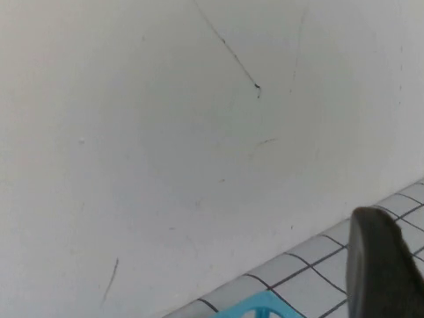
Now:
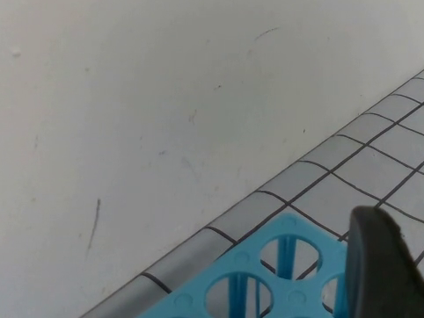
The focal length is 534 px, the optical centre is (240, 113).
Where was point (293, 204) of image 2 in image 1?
[274, 289]
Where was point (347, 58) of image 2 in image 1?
[333, 169]
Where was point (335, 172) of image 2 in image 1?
[314, 267]
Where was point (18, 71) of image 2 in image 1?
[79, 154]
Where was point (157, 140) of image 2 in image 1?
[169, 219]
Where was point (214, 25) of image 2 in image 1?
[224, 132]
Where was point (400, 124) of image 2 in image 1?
hidden
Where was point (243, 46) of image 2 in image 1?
[246, 151]
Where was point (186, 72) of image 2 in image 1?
[198, 167]
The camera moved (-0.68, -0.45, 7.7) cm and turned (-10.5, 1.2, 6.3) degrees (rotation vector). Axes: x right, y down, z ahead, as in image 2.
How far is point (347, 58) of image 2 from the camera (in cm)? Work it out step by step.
Match in image 1: (333, 169)
Lens distortion: small
With the camera's turn undone = (333, 169) rotated by (10.5, -1.2, -6.3) degrees = (322, 61)
Shift in x = 322 - 347 = -25 px
Pixels from centre = 322 - 240 = 82 px
Depth = (focal length × move right - pixels from centre × move ahead) / shift = (534 × (-0.68) - 82 × 7.7) / (-25) = (-363.12 - 631.4) / (-25) = -994.52 / (-25) = 39.8 cm
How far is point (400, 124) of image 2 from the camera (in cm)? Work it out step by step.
Match in image 1: hidden, so can't triangulate
Depth ≈ 43.4 cm
